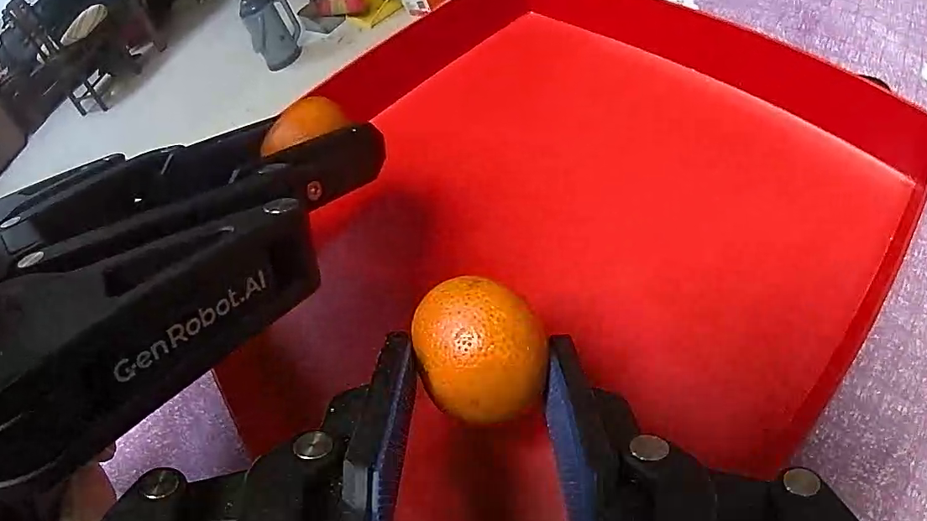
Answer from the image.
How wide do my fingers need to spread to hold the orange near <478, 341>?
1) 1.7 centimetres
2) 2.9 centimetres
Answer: 2
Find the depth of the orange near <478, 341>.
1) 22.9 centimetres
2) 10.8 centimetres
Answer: 2
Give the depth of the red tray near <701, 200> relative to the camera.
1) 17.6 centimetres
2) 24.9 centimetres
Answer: 1
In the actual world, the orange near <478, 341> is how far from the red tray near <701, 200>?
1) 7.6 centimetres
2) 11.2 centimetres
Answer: 2
